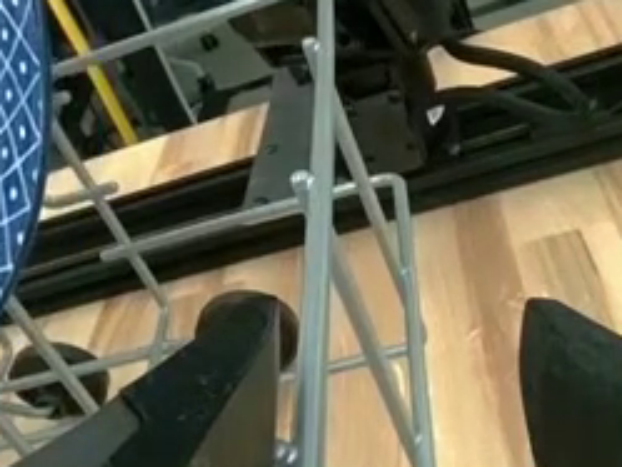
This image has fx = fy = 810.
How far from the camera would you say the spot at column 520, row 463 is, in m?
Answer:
0.262 meters from the camera.
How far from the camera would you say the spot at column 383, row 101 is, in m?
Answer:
0.377 meters from the camera.
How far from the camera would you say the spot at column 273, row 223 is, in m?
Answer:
0.416 meters from the camera.
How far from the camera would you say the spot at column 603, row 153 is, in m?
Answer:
0.378 meters from the camera.
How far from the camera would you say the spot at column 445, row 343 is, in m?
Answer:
0.317 meters from the camera.
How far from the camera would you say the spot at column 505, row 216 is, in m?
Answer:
0.368 meters from the camera.
